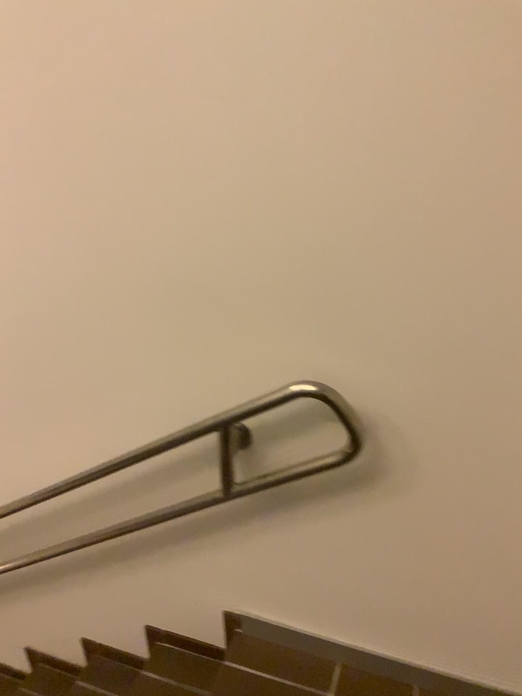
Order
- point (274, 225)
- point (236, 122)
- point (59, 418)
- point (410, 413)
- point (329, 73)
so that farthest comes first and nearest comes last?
point (59, 418) → point (410, 413) → point (274, 225) → point (236, 122) → point (329, 73)

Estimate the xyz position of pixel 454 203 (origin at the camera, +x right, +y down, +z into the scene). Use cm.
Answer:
(32, -22, 95)

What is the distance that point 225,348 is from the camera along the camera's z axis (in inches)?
48.8

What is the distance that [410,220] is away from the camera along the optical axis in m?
0.98

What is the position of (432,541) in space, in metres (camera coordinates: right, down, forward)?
(0.38, 0.45, 1.29)

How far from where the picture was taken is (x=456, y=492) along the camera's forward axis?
1.21 meters

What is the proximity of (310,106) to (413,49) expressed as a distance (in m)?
0.18

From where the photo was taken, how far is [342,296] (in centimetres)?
109

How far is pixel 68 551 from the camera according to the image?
5.93 ft

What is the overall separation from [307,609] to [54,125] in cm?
132

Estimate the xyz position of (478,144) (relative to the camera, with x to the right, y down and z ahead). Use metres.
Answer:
(0.34, -0.30, 0.89)

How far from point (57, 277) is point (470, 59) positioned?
3.06 ft

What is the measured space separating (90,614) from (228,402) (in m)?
1.11

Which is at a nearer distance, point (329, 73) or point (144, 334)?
point (329, 73)

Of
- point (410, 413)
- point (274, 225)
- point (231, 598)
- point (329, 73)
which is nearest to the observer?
point (329, 73)

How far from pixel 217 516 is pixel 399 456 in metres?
0.54

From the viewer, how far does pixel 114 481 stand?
1.58 m

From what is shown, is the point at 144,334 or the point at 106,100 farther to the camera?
the point at 144,334

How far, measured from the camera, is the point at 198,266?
3.84 feet

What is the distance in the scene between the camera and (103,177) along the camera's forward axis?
1147 mm

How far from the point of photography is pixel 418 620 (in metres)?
1.41

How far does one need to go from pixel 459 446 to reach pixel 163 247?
0.72 metres

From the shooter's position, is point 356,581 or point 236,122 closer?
point 236,122
